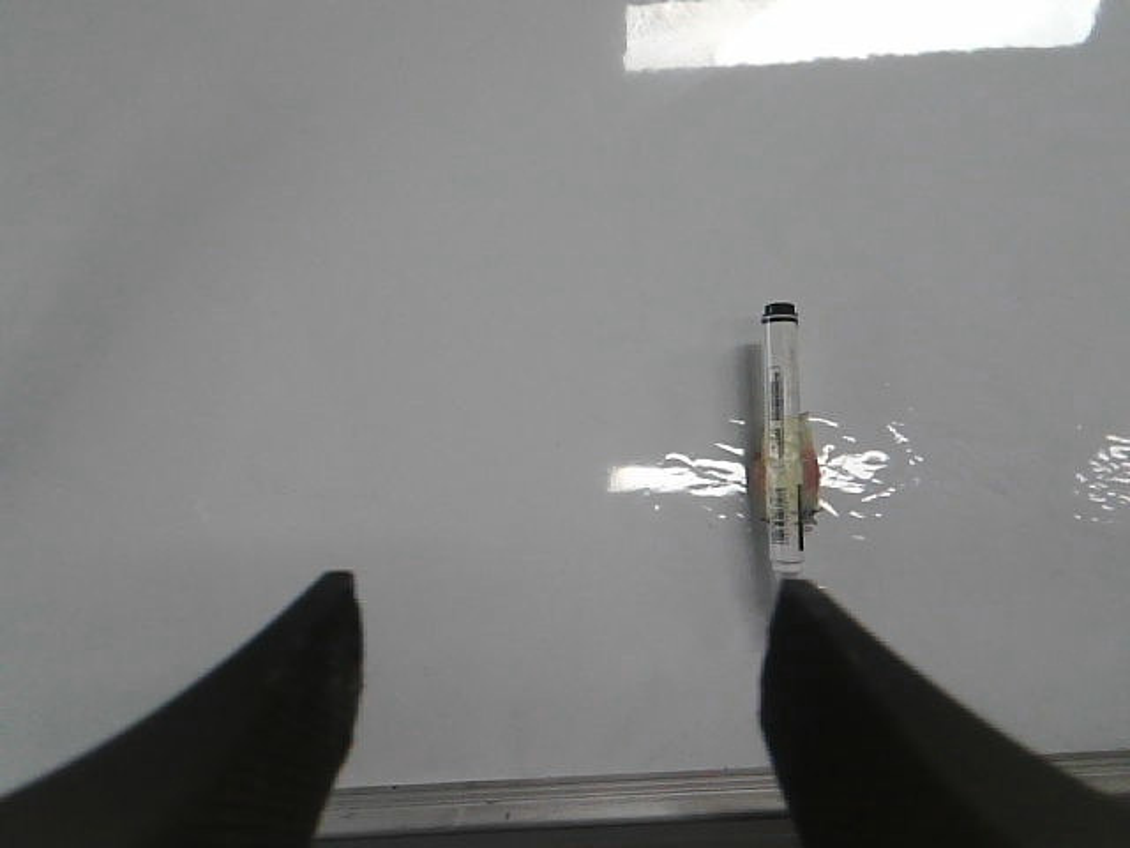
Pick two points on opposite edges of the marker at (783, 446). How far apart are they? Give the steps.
Physical size ≈ 11.6 cm
Edge pixels: (782, 302), (785, 574)
Apparent size = √((785 - 782)² + (574 - 302)²) = 272 px
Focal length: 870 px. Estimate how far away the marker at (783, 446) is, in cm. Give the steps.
Depth = focal length · physical size / apparent size = 870 · 11.6 / 272 = 37.1 cm
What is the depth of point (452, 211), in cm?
41.2
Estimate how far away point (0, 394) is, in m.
0.40
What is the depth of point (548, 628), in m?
0.38
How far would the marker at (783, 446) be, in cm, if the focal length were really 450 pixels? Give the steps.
Depth = focal length · physical size / apparent size = 450 · 11.6 / 272 = 19.2 cm
